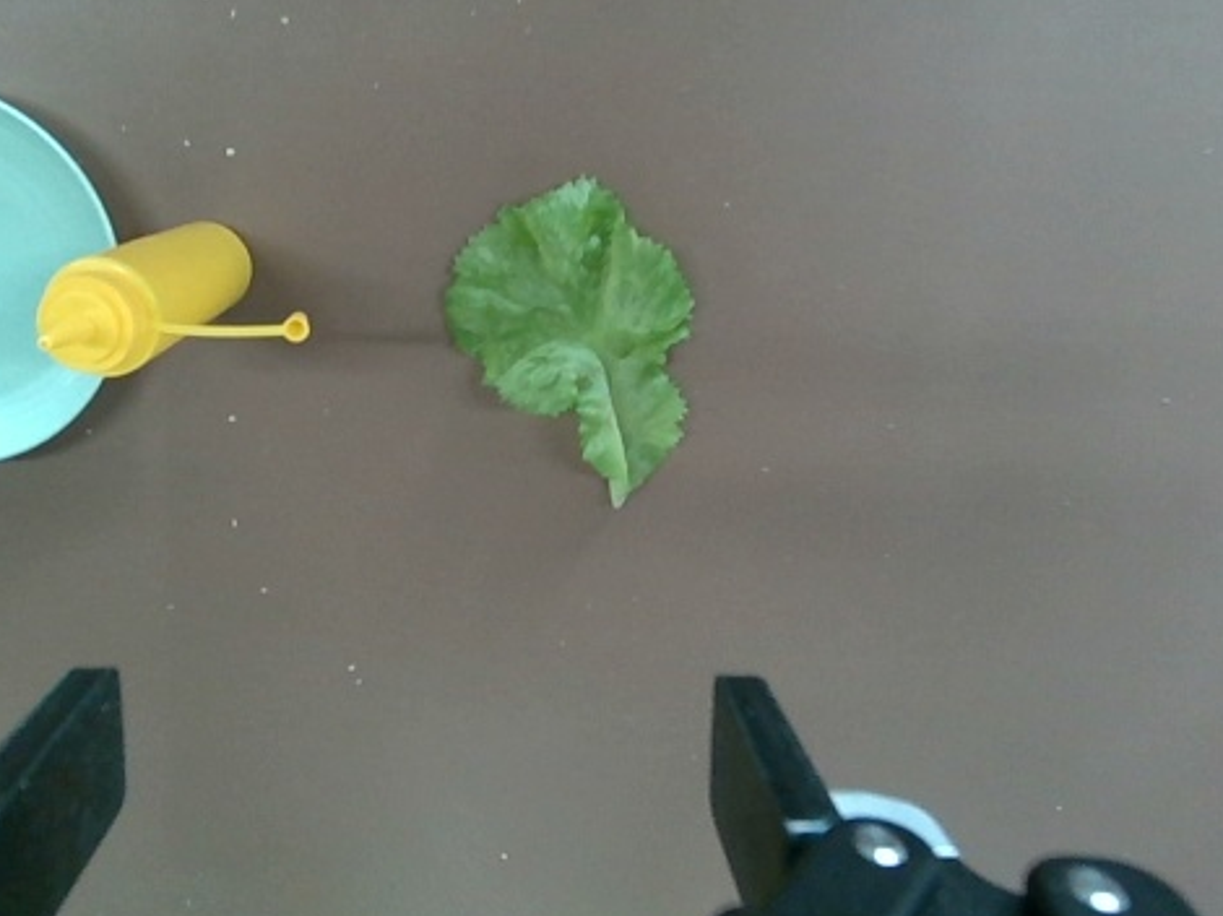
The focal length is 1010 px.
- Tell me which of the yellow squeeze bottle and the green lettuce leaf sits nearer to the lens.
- The yellow squeeze bottle sits closer.
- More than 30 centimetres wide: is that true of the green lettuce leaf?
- No
